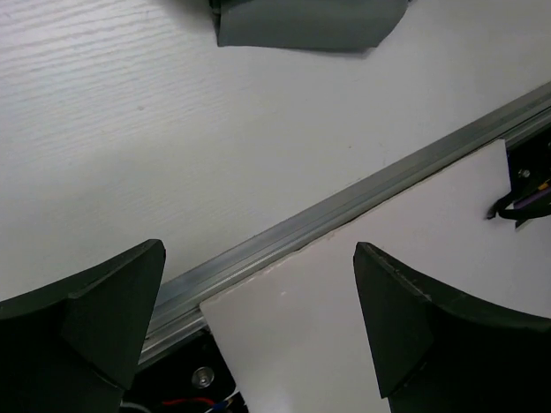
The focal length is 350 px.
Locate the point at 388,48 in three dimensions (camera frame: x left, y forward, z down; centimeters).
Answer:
(-10.9, 33.5, -15.2)

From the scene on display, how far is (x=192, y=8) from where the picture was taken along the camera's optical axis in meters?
0.253

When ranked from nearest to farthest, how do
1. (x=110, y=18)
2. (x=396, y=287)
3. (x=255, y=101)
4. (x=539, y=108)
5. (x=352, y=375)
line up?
(x=396, y=287)
(x=110, y=18)
(x=255, y=101)
(x=352, y=375)
(x=539, y=108)

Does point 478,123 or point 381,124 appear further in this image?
point 478,123

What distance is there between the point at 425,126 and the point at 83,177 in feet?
1.081

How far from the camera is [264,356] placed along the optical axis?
32.3cm

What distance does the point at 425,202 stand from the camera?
0.383 m

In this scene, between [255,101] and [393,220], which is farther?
[393,220]

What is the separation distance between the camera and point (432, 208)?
0.390 meters

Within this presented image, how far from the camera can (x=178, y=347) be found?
0.947 feet

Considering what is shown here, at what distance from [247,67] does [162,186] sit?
0.117 m

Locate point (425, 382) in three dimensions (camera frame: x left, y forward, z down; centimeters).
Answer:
(-3.5, 8.1, 4.2)

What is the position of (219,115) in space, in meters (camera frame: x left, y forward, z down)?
(0.045, 0.275, -0.072)

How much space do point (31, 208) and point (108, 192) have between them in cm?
4.9

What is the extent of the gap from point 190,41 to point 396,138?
219 millimetres

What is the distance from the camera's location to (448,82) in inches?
14.80

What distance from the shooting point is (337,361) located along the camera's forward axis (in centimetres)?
36.5

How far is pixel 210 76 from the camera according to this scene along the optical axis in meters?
0.267

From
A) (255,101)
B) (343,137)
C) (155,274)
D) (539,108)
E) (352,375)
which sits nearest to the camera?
(155,274)

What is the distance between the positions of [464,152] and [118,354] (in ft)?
1.371

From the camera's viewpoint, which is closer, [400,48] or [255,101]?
[255,101]

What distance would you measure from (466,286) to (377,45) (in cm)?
31.7

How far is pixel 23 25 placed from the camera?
21.2 centimetres
